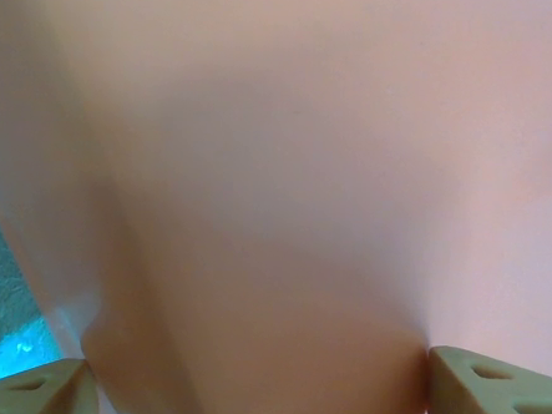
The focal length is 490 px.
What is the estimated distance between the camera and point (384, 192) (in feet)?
0.33

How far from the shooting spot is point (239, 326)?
0.08 m

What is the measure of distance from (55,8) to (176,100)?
0.02 m

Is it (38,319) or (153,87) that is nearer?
(153,87)

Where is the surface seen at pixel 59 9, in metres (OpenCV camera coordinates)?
(-0.029, -0.026, 0.063)

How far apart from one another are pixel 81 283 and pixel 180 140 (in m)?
0.03

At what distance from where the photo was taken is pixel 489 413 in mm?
69

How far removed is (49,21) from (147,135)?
0.02 metres

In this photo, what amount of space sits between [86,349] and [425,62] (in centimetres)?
9.3

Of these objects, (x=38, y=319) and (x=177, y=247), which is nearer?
(x=177, y=247)

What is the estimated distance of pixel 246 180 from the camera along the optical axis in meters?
0.08

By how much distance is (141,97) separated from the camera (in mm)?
71

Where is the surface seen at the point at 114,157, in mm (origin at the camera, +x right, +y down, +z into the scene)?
(-23, -7, 69)

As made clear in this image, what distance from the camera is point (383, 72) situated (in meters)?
0.10

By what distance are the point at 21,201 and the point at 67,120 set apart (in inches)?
0.99

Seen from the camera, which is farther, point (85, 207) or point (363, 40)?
point (363, 40)

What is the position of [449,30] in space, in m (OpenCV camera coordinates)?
(0.040, -0.041, 0.114)

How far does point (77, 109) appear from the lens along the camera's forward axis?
0.07m

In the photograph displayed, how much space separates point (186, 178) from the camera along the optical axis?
2.96 inches

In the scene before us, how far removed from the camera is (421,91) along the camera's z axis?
108 millimetres

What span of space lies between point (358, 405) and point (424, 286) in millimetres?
30
